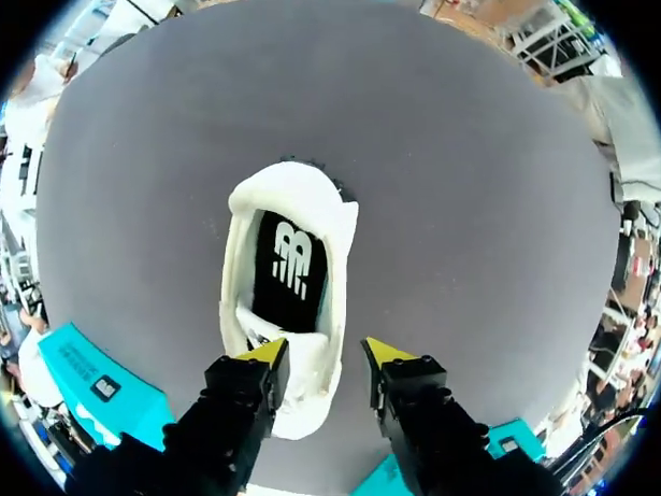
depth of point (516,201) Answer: 0.20m
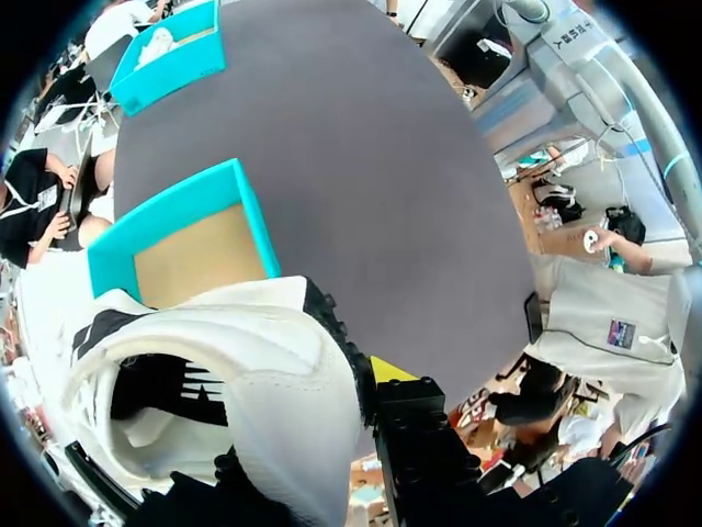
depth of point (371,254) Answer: 0.43m
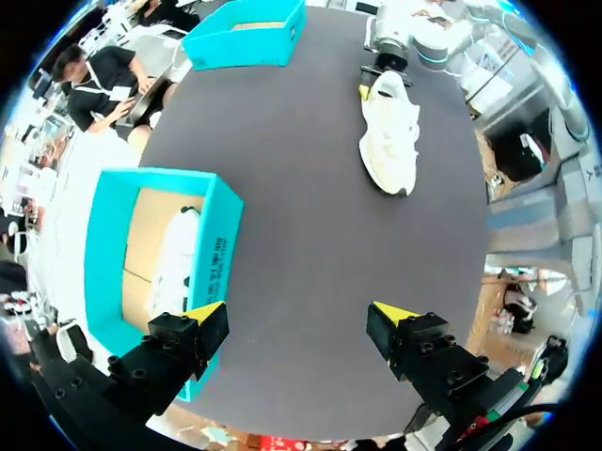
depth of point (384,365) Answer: 0.34m
